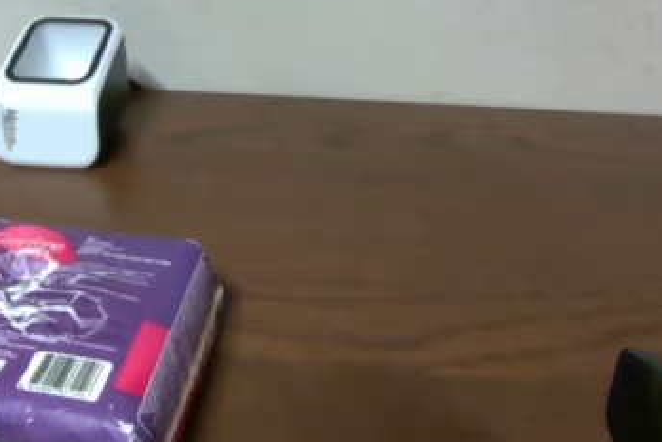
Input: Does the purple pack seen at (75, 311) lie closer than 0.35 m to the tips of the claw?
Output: yes
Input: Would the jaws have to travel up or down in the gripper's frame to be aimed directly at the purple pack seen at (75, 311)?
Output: down
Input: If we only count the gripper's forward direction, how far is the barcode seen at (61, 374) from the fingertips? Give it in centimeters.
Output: 11.1 cm
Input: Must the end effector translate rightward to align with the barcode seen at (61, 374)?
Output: no
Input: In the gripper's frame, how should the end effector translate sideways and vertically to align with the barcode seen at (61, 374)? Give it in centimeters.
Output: left 8.7 cm / down 9.1 cm
